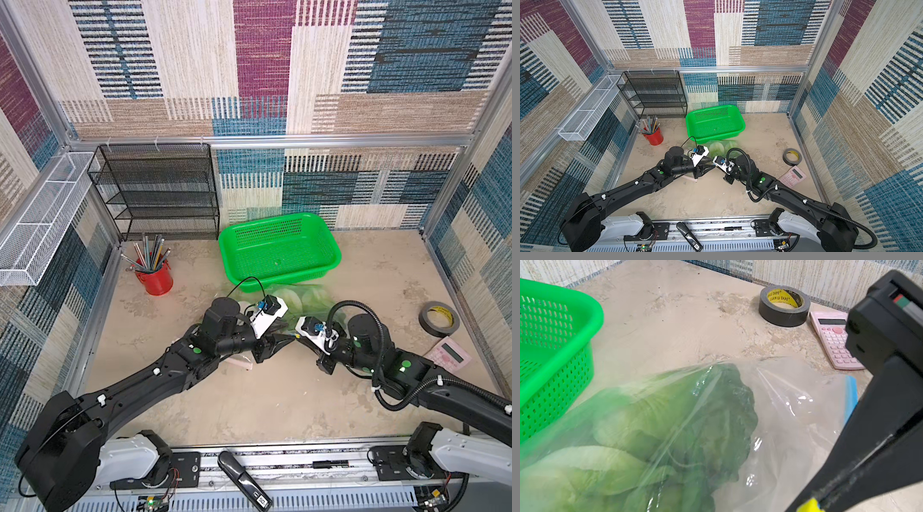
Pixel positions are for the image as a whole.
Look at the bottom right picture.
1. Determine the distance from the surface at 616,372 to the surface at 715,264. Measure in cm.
About 42.7 cm apart.
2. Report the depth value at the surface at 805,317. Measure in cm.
I'd say 52.0 cm.
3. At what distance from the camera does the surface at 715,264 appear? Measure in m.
Roughly 0.720 m.
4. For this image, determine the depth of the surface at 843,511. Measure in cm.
Roughly 10.6 cm from the viewpoint.
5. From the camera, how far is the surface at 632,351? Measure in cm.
46.3 cm.
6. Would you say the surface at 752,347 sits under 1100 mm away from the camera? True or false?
true
